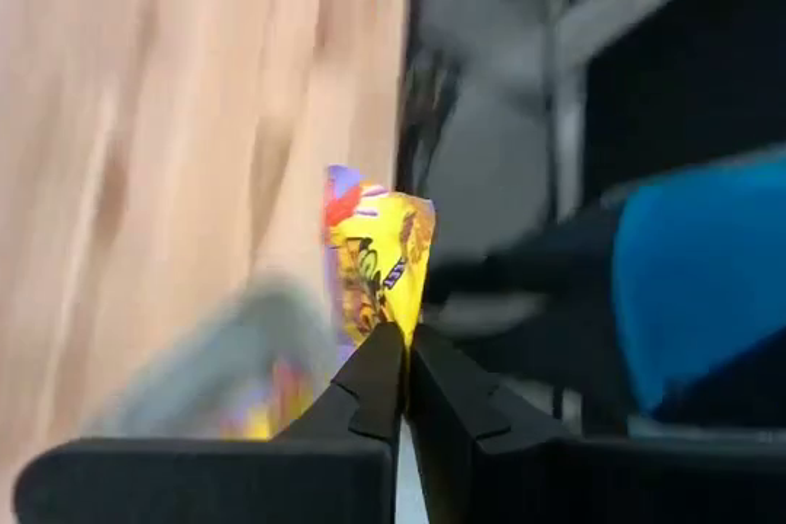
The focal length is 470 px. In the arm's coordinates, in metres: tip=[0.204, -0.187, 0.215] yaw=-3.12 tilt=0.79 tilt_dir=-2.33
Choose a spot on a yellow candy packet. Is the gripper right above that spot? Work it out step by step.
Yellow candy packet: pixel (382, 262)
Going straight down, the gripper lands at: (169, 350)
Gap right in the picture ≈ -0.001 m
Gap up in the picture ≈ 0.022 m
Picture right, in the arm's axes = (cos(yaw), sin(yaw)) = (cos(-3.12), sin(-3.12)) = (-1.000, -0.022)
Picture up, in the arm's axes = (-sin(yaw), cos(yaw)) = (0.022, -1.000)
Move = gap right * picture right + gap up * picture up = -0.001 * (-1.000, -0.022) + 0.022 * (0.022, -1.000) = (0.001, -0.022) m
New position = tip + move = (0.204, -0.187) + (0.001, -0.022) = (0.205, -0.209) m
Length of the move = sqrt(0.001^2 + (-0.022)^2) = 0.022 m
Lined up (within 0.02 m)? 0.022 >= 0.02, so no
